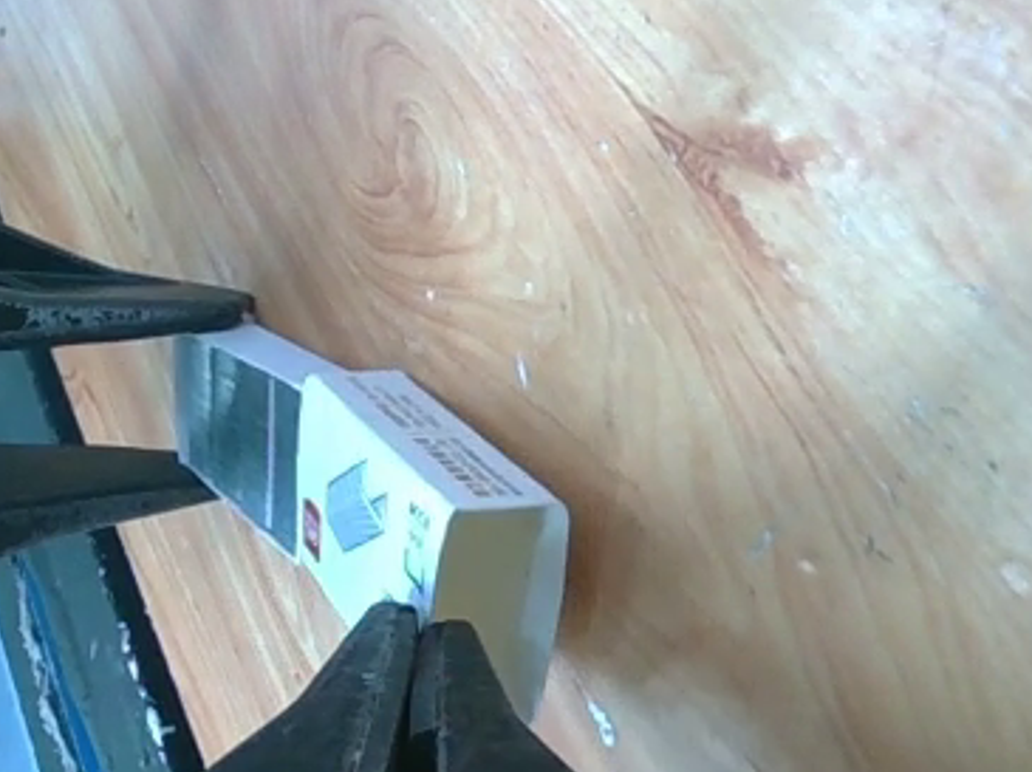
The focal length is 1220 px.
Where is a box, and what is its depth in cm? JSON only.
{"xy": [391, 493], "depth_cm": 15.1}
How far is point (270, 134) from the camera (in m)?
0.218
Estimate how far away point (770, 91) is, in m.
0.120
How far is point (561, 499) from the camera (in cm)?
15.6
